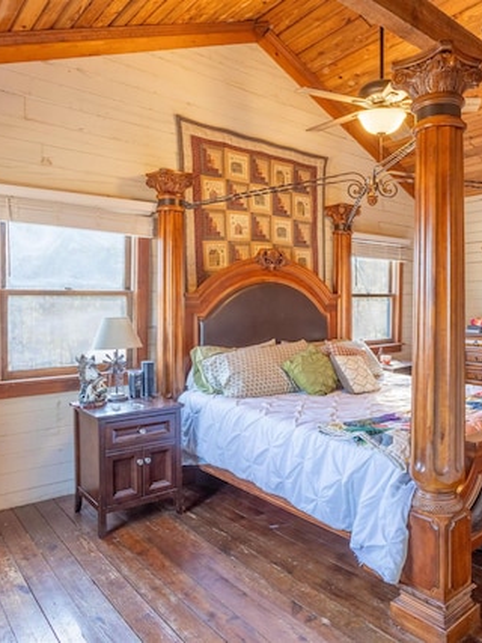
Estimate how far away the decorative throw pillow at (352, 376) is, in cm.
385.2
